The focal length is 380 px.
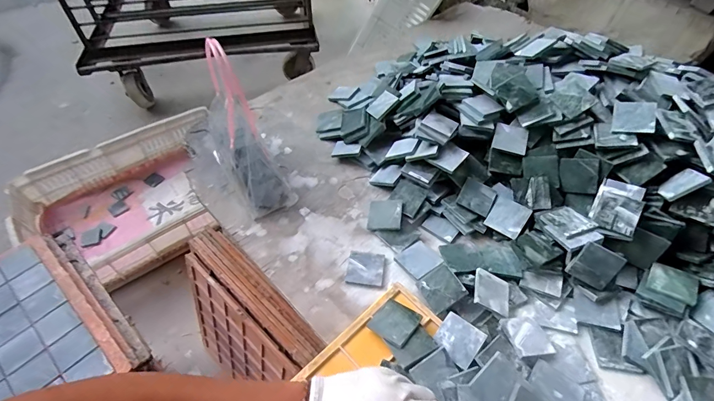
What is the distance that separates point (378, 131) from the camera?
610 mm

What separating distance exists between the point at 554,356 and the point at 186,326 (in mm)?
810

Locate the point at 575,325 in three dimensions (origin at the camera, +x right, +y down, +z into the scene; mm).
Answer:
(267, 152, 460)

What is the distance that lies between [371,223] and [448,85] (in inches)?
10.01

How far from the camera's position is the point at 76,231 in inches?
38.23

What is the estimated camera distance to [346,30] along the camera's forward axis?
1.53m

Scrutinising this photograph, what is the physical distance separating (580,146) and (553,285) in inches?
7.96

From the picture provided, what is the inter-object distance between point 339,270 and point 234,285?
225 millimetres

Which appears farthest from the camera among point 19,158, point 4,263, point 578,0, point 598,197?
point 19,158

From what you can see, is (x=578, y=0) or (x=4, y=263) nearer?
(x=4, y=263)

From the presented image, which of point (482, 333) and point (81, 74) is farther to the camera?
point (81, 74)

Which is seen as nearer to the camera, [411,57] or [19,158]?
[411,57]

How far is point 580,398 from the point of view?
397mm

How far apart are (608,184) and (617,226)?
6.0cm

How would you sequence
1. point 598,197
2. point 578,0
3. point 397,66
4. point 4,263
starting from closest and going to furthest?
point 598,197 → point 4,263 → point 397,66 → point 578,0

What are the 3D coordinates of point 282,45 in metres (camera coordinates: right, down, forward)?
(-0.238, -0.495, 1.204)

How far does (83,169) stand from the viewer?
3.083ft

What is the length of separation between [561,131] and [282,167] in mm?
422

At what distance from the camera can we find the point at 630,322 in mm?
455

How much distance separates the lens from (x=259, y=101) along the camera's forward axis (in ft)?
2.38

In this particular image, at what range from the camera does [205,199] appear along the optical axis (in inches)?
22.37

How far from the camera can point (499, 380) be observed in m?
0.39

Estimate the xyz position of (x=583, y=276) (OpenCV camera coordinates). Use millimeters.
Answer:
(279, 94, 466)
